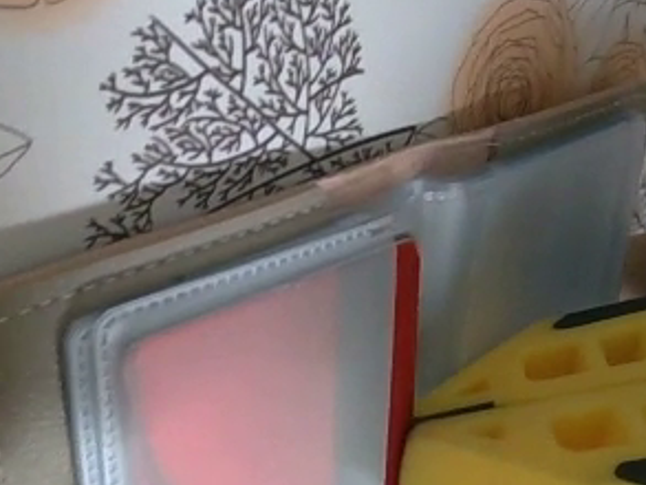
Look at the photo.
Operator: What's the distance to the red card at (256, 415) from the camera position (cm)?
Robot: 12.4 cm
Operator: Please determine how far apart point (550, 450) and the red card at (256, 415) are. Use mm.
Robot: 45 mm
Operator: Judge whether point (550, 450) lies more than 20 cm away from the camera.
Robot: no
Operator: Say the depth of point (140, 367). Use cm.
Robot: 10.7 cm
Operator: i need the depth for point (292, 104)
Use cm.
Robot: 12.6 cm
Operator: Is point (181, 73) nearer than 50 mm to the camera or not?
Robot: no
